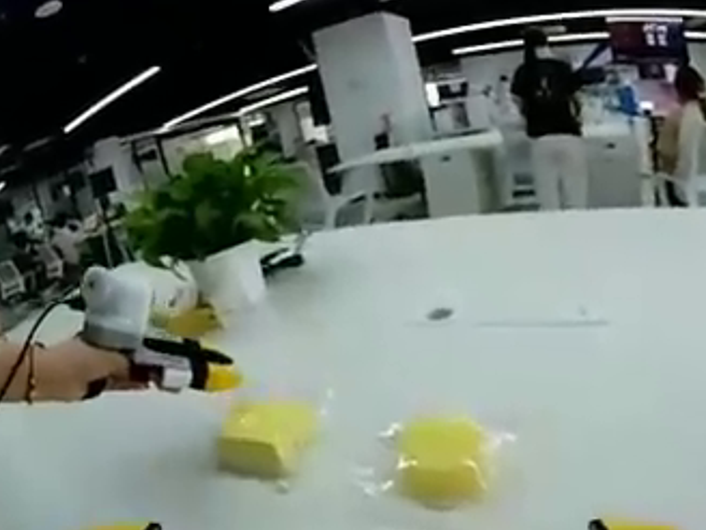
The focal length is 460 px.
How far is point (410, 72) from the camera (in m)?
5.306
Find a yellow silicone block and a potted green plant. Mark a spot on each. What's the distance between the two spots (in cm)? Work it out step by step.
Yellow silicone block: pixel (265, 434), depth ≈ 42.6 cm
Potted green plant: pixel (196, 222), depth ≈ 72.6 cm
Gap in the image plane ≈ 34.7 cm
Depth gap = 72.6 − 42.6 = 30.0 cm
Distance = √(gap in the image plane² + depth gap²) = √(34.7² + 30.0²) = 45.9 cm
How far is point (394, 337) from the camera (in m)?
0.648
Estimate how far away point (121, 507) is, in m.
0.417
